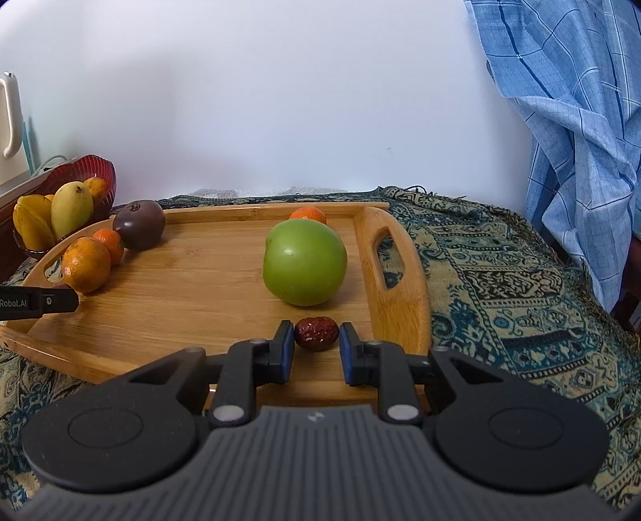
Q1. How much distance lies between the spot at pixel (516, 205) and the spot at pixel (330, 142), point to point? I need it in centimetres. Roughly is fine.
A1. 42 centimetres

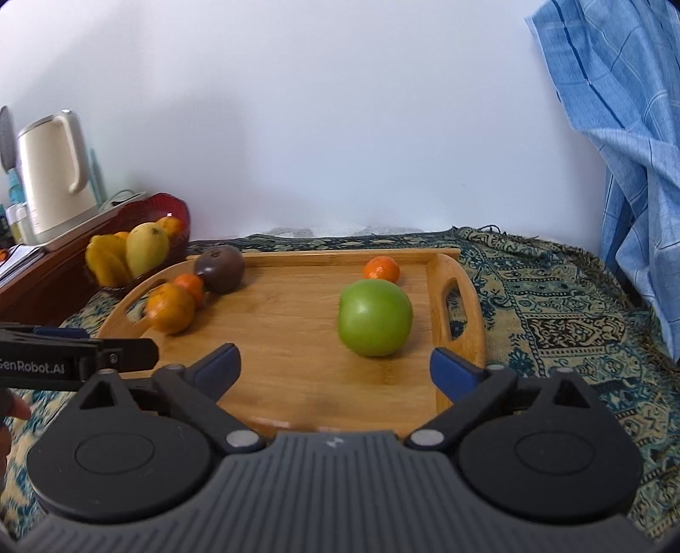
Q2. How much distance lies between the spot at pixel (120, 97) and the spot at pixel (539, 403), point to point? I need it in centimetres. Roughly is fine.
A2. 90 centimetres

